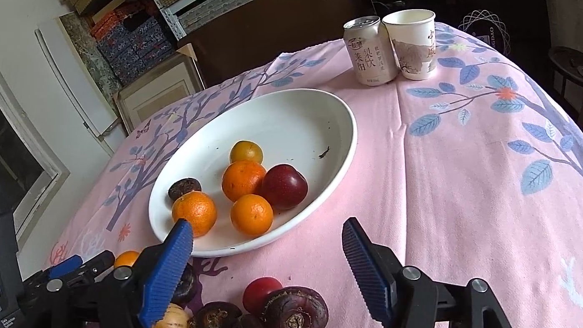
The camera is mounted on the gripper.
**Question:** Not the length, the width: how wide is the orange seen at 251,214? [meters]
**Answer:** 0.035 m

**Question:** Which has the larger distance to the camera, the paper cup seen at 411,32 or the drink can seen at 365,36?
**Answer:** the drink can

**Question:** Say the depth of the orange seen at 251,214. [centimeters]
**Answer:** 20.2 cm

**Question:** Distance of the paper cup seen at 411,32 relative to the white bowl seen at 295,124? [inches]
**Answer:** 7.6 in

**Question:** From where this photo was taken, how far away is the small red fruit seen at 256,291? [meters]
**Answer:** 0.162 m

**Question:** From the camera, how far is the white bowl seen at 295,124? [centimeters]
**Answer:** 33.1 cm

